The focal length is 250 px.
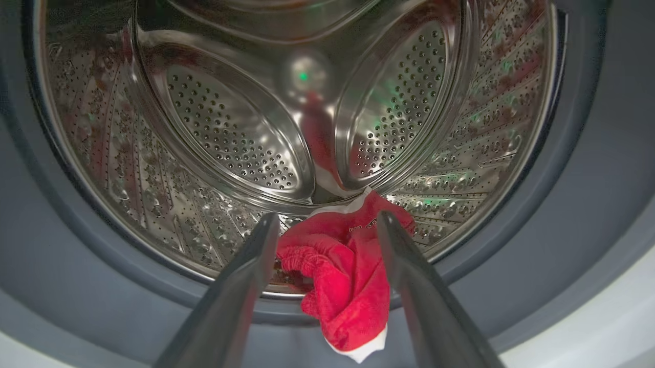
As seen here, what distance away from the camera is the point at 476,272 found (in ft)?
0.556

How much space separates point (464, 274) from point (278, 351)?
15.4cm

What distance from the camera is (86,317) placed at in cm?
14.9

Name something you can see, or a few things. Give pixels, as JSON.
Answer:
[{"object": "drum", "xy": [224, 123]}]

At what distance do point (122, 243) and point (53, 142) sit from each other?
0.297 ft

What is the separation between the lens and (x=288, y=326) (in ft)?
0.684

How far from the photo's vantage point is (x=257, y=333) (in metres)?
0.204

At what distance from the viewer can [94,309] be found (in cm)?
15.6

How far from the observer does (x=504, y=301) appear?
15.0 centimetres

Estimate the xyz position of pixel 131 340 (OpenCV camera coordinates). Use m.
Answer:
(-0.135, 0.096, 0.162)

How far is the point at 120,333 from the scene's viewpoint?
0.160 m

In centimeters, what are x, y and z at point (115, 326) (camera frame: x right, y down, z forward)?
(-14.5, 8.6, 16.0)

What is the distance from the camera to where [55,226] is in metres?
0.155
